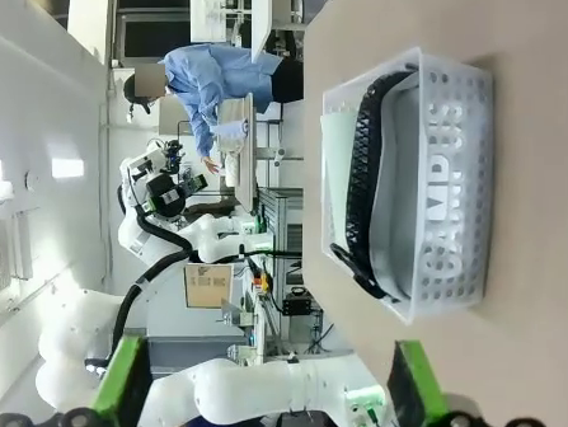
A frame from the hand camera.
Query: Along the viewing direction, how far away is point <479, 360>? I need it in mm. Reply in plain English.
Result: The estimated depth of point <479, 360> from the camera is 434 mm.
Query: Could you estimate how far point <544, 55> is from the camera? I need it in mm. Reply in plain English.
Result: Along the camera's viewing axis, point <544, 55> is 282 mm out.
Query: Which is closest to the camera between point <524, 140> and point <164, 5>? Reply in plain English.
Result: Looking at point <524, 140> and point <164, 5>, the camera sits closer to point <524, 140>.
Query: What distance separates point <530, 139> from the camera? I need it in mm. Reply in plain English.
Result: From where the picture was taken, point <530, 139> is about 315 mm away.
Query: Could you work out the distance between point <544, 55> and point <474, 145>? I need it in mm. Reply in plain English.
Result: The estimated distance from point <474, 145> to point <544, 55> is 95 mm.
Query: Check: point <474, 145> nearer than 760 mm to camera?
Result: Yes
Query: depth from camera for point <522, 270>
I need it in mm. Reply in plain English.
Result: The distance between the lens and point <522, 270> is 345 mm.
Query: Distance of point <164, 5> relative to point <524, 140>? I need it in mm. Reply in plain English.
Result: A straight line from point <524, 140> to point <164, 5> would be 4897 mm long.
